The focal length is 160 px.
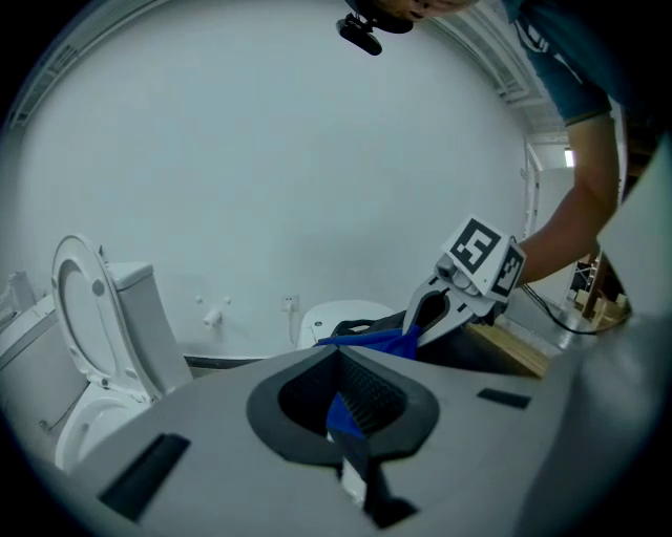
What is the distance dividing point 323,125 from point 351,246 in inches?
21.72

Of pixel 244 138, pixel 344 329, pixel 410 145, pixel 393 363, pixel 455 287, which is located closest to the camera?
pixel 393 363

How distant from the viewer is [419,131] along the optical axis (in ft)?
2.039

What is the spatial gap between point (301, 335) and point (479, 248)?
1.475 ft

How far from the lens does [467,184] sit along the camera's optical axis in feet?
2.628

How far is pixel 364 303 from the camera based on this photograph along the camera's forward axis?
2.087ft

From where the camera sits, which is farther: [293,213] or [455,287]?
[293,213]

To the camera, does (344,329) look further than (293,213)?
No

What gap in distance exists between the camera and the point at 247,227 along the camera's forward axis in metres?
0.578

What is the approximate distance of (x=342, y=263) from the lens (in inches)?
28.91

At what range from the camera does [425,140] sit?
2.111 feet

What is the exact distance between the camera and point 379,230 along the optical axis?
73.2cm

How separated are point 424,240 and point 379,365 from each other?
0.923m

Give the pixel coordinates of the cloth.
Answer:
[373, 341]

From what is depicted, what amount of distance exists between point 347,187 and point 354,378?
27.26 inches

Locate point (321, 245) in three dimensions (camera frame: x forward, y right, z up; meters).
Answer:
(0.682, -0.057, 0.102)

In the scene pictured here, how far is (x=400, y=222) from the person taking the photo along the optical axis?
751 mm

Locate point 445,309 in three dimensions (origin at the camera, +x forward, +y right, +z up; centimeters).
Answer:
(18.8, 15.2, -5.6)
